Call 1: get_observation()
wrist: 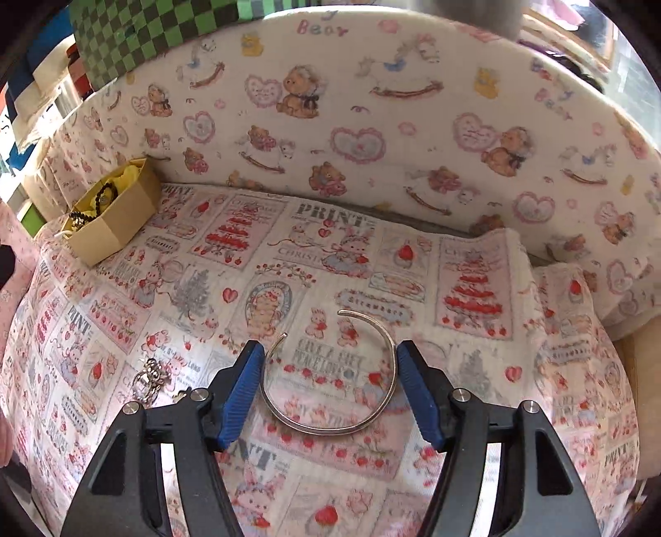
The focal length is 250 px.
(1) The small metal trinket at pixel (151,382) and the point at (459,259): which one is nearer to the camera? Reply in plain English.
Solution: In this photo, of the small metal trinket at pixel (151,382) and the point at (459,259), the one closer to the camera is the small metal trinket at pixel (151,382).
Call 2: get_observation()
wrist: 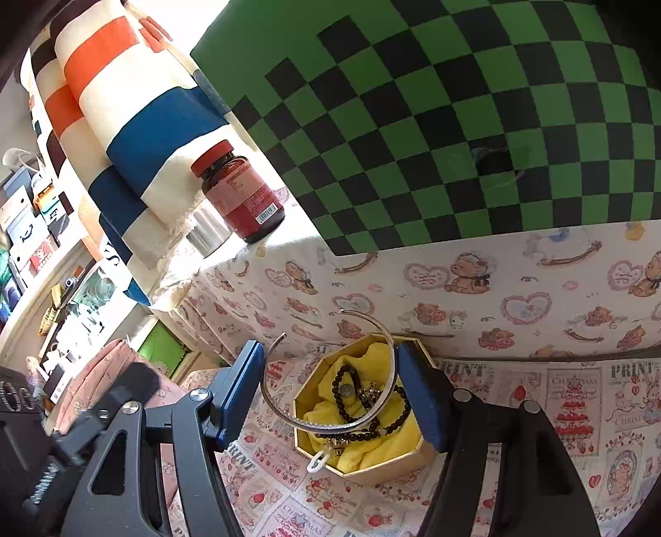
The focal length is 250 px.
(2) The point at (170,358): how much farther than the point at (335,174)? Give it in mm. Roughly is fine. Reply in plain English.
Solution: Subtracting the depth of the point at (335,174) from that of the point at (170,358) gives 972 millimetres.
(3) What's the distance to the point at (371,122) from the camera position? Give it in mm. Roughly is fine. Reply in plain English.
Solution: The estimated depth of the point at (371,122) from the camera is 72 millimetres.
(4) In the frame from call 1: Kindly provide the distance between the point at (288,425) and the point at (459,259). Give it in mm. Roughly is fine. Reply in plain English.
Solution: The distance separating the point at (288,425) and the point at (459,259) is roughly 149 millimetres.
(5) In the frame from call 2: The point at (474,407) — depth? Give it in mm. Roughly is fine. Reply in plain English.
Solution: The point at (474,407) has a depth from the camera of 65 millimetres.
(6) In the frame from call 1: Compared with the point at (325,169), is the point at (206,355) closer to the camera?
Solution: Yes.
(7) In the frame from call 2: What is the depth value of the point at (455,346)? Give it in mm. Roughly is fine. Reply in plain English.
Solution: The point at (455,346) lies at roughly 188 millimetres from the camera.
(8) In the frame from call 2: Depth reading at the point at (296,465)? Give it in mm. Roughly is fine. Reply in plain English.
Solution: The point at (296,465) appears at a camera distance of 187 millimetres.
